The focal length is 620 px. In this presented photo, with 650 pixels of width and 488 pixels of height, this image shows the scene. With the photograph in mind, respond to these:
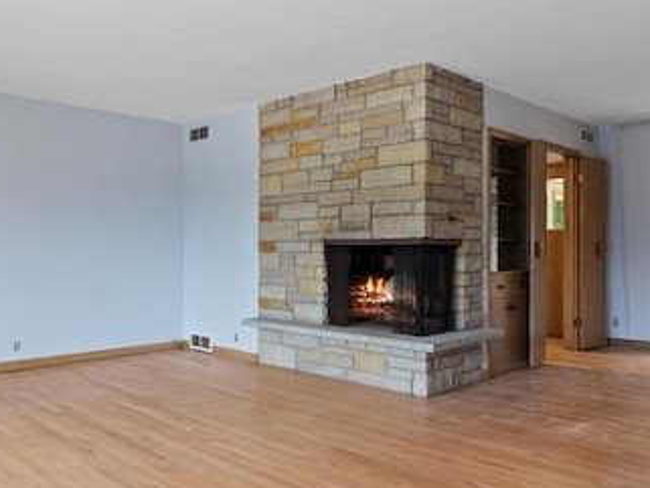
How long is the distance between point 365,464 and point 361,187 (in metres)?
2.63

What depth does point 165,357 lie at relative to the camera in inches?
254

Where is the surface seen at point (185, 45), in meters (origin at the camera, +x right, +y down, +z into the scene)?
(-1.00, -1.41, 4.45)

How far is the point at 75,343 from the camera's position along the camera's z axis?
6.21m

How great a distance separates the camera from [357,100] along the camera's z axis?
5.38 m

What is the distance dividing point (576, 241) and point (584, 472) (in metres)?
4.40

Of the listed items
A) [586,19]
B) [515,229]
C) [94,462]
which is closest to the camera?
[94,462]

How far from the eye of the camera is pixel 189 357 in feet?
21.3

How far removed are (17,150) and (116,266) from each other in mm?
1513

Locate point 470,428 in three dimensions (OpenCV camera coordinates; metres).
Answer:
(0.93, 1.19, 3.99)

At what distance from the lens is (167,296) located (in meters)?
7.02

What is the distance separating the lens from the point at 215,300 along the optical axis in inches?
267

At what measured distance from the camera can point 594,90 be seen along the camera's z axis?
5817 mm

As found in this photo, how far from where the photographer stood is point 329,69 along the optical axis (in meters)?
5.10

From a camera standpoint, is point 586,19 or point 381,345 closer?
point 586,19

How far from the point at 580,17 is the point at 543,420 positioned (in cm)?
261

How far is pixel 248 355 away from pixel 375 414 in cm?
233

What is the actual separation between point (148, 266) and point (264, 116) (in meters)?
2.13

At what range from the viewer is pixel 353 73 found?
5.22 m

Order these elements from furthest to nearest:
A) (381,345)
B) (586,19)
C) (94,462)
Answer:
1. (381,345)
2. (586,19)
3. (94,462)

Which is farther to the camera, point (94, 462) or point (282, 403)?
point (282, 403)

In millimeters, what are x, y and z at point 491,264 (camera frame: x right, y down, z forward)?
(1509, 193, 5758)

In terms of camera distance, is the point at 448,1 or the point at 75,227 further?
the point at 75,227
